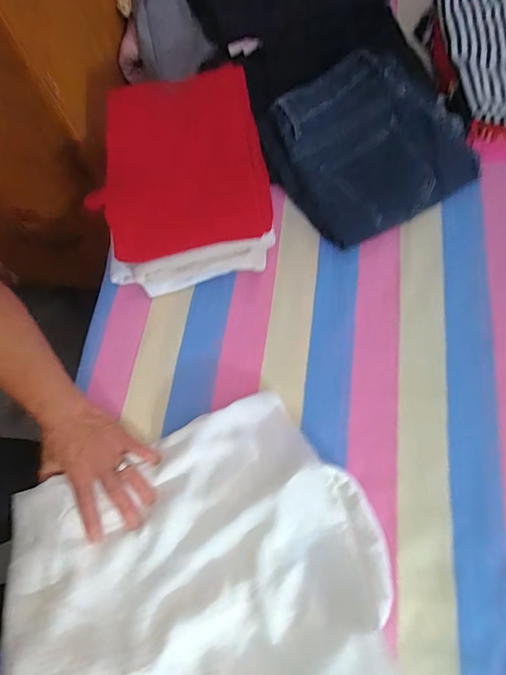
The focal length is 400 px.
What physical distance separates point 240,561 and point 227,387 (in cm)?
19.7

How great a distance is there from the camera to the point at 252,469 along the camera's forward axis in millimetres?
436

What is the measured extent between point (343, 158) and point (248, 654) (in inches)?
23.02

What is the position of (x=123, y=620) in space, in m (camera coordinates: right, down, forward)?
(-0.129, 0.282, 0.402)

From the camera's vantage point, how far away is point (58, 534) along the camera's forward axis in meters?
0.439

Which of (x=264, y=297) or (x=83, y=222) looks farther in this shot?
(x=83, y=222)

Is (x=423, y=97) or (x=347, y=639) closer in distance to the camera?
(x=347, y=639)

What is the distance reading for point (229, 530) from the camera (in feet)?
1.381

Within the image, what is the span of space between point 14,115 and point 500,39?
2.317ft

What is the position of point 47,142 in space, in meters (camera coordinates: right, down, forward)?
(-0.311, -0.295, 0.610)

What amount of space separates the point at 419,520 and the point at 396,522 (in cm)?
2.7

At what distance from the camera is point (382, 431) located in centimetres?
46.6

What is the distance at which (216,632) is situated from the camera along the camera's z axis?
0.394 metres

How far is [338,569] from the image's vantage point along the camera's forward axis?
15.63 inches

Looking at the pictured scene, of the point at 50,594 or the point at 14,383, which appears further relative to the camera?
the point at 50,594

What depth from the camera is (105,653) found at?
0.385 m

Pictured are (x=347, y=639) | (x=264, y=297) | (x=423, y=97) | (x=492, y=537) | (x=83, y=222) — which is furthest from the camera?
(x=83, y=222)

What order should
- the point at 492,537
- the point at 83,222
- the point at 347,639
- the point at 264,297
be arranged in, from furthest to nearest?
the point at 83,222
the point at 264,297
the point at 492,537
the point at 347,639

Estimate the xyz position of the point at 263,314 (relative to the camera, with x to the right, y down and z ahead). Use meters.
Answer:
(0.014, -0.030, 0.527)

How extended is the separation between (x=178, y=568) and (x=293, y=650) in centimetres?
13.5

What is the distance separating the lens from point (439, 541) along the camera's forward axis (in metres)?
0.415

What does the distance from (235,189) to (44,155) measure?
338mm

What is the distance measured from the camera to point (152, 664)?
38.0cm
